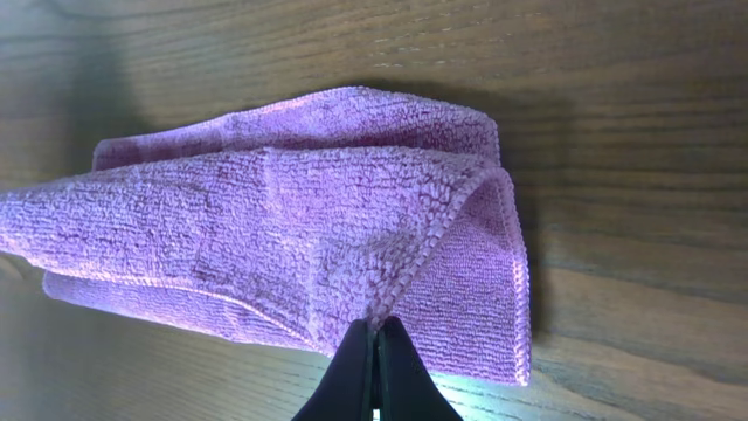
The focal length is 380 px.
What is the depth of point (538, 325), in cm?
14.7
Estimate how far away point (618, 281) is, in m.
0.136
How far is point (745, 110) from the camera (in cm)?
12.2
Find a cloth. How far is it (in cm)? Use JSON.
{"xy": [292, 222], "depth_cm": 17.3}
